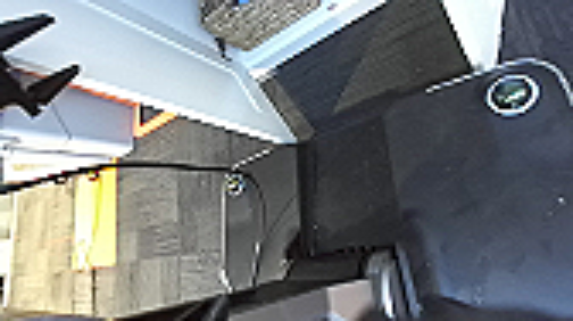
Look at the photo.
In three-dimensional space, how far apart are point (x=35, y=220) and point (x=516, y=87) (cm)? Answer: approx. 326.0 cm
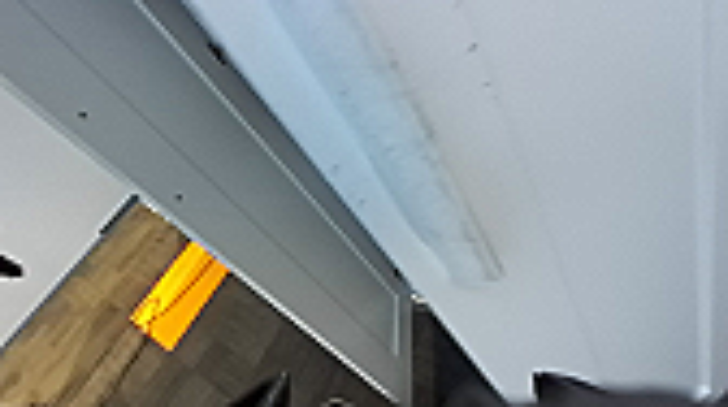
In three-dimensional space, how far apart are point (x=288, y=335) and point (x=136, y=270) (cm)? Answer: approx. 159.7 cm
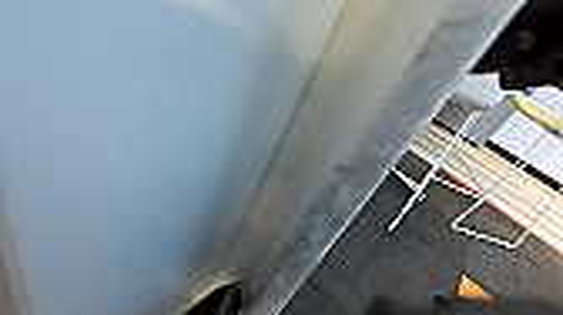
In three-dimensional space, how far apart are point (x=457, y=159) and point (x=561, y=152) (cm)? Answer: approx. 126.0 cm
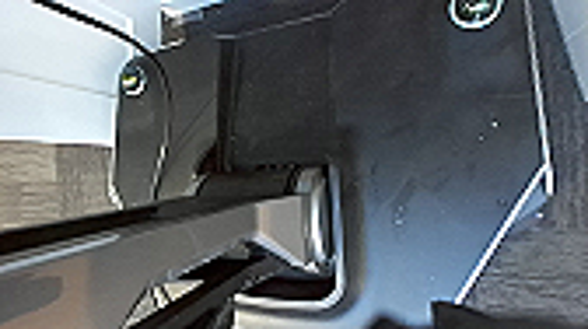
In three-dimensional space, how far apart are point (x=432, y=145) and point (x=267, y=204) (cm)? Answer: approx. 23.0 cm
